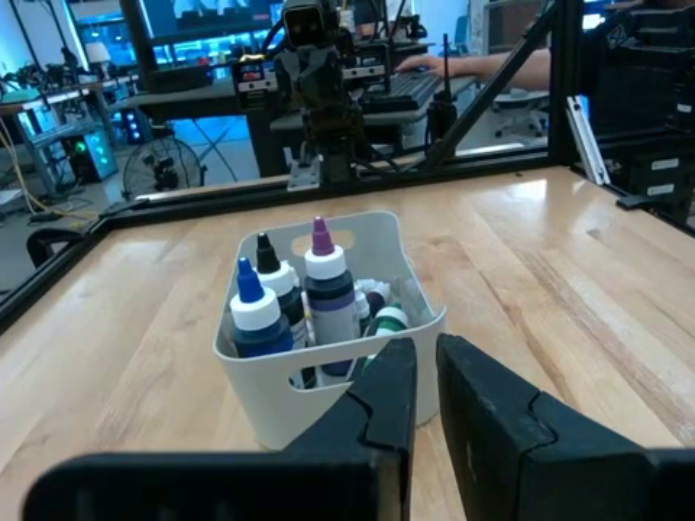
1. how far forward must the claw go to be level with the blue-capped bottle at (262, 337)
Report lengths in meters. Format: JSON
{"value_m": 0.142}
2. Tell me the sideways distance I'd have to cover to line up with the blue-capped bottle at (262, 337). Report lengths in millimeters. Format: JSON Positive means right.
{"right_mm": -76}
